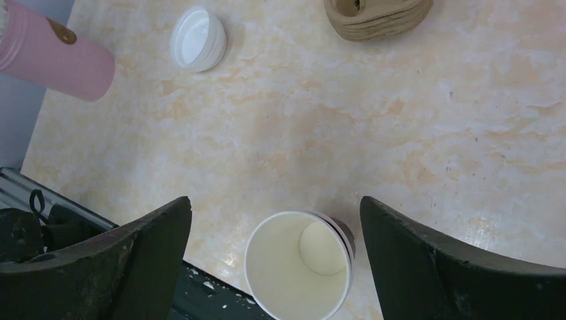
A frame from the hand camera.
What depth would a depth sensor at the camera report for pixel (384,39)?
35.2 centimetres.
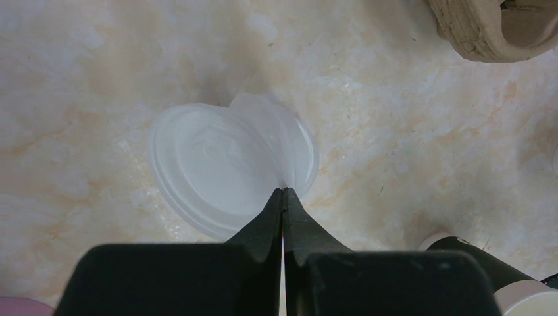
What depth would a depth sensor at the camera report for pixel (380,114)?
26.8 centimetres.
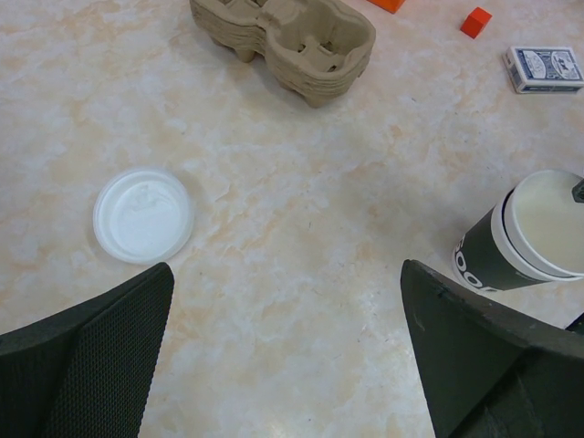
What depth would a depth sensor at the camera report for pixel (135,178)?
38.2 centimetres.
